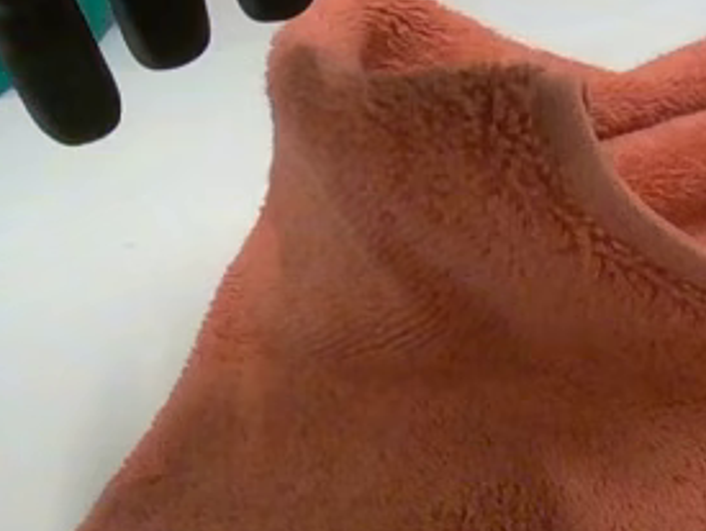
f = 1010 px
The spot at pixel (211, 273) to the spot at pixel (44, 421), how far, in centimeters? About 7.4 centimeters.
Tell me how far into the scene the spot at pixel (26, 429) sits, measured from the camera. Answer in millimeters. Around 268 millimeters.
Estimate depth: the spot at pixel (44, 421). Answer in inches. I'd say 10.6 inches.
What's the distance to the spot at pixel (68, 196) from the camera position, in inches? The depth is 15.8 inches.
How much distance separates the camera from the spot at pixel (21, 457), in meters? Roughly 0.258 meters from the viewpoint.
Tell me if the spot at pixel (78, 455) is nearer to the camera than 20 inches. Yes.
